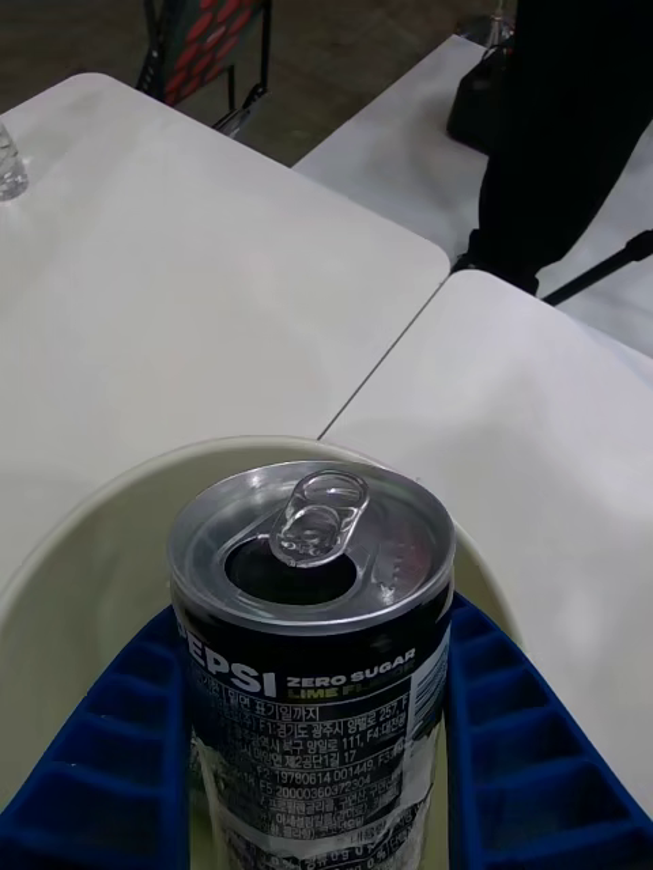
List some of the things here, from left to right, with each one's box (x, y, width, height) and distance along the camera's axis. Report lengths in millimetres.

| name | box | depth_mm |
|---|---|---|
| pale green bin | [0, 438, 514, 432] | 251 |
| red black chair | [136, 0, 136, 136] | 824 |

